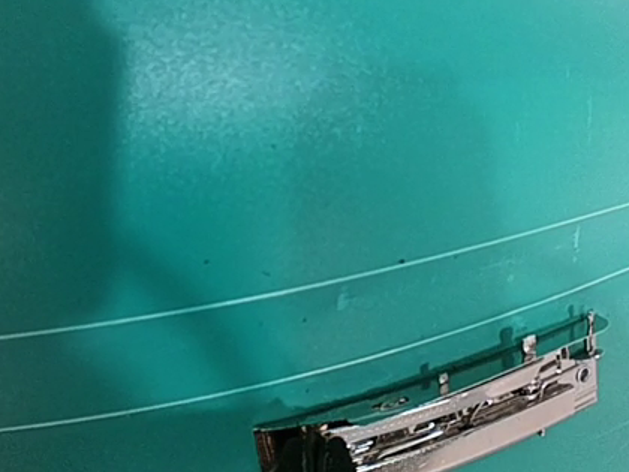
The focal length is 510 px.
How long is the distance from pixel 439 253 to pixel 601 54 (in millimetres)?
76

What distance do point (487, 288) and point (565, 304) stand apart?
0.029 meters

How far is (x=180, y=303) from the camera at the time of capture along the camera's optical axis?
0.292 feet

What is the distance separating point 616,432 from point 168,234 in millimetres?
154

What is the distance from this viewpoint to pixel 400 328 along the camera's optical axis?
106 millimetres

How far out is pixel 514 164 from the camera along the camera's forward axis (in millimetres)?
113

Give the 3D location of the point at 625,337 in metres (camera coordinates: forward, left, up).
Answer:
(0.136, -0.095, -0.033)

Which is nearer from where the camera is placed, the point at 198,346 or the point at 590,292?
the point at 198,346

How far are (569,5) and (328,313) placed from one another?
3.95 inches

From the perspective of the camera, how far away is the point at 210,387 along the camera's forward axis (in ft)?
0.306

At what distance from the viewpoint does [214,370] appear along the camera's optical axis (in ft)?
0.305

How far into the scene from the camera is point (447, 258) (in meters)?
0.108

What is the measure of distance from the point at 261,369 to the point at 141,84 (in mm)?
57

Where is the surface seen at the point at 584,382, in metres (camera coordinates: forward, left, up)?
(0.124, -0.074, -0.041)

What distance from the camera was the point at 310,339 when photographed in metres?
0.099

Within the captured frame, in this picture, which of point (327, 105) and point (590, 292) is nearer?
point (327, 105)

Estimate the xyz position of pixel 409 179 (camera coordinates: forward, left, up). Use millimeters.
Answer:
(102, -19, 11)

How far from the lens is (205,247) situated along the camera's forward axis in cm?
8.9

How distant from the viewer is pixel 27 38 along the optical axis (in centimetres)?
7.2

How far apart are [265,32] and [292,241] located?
0.039 meters
